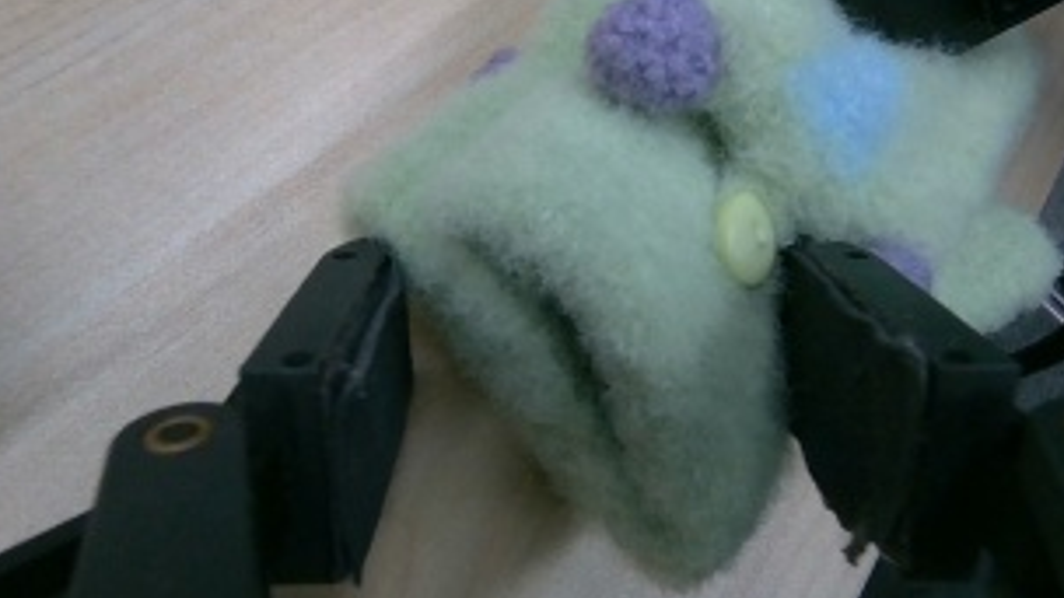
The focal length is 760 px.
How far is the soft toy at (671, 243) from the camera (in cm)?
10.2
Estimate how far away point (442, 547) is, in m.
0.10
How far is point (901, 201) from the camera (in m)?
0.10
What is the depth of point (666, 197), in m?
0.10
